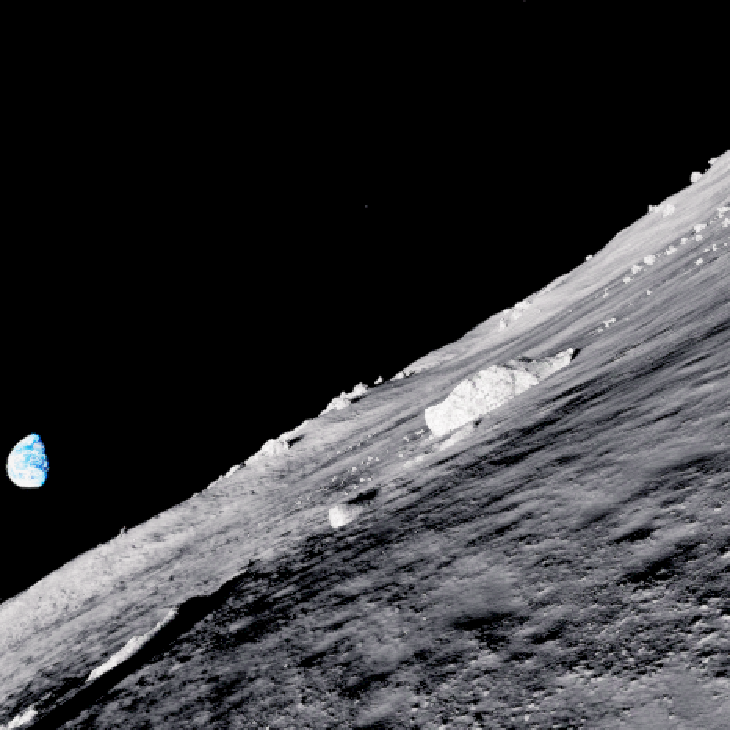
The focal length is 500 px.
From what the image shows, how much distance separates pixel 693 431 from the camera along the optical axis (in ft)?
29.4

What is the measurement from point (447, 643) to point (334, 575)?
7.19m

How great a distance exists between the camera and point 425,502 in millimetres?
16069

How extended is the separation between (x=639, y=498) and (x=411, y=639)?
159 inches

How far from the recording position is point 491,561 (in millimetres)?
8746

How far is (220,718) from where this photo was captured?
8876mm

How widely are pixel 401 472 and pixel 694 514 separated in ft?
64.0

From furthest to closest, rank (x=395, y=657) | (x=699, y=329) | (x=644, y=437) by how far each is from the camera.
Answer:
(x=699, y=329) > (x=644, y=437) > (x=395, y=657)

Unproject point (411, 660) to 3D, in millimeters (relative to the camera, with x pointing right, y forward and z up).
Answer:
(648, 7083, -3916)

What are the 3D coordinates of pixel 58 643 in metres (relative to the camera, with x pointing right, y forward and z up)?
(-24.19, 43.84, -21.90)

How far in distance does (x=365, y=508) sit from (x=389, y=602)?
1227 centimetres

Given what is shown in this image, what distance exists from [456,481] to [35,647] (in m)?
51.8

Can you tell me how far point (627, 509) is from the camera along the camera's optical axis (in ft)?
25.1

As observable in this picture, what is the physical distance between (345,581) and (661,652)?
886 centimetres

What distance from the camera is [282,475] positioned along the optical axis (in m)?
75.1

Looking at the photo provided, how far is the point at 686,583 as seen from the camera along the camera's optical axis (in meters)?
5.26

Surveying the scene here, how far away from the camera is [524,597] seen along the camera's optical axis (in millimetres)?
6958

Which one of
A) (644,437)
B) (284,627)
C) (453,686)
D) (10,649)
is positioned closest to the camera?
(453,686)

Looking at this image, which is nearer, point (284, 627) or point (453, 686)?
point (453, 686)

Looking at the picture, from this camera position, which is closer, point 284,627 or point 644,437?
point 644,437

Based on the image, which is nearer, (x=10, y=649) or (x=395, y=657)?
(x=395, y=657)

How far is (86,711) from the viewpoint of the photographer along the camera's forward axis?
47.1 ft

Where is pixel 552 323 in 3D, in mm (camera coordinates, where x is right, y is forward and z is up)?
(27331, 71001, 6096)
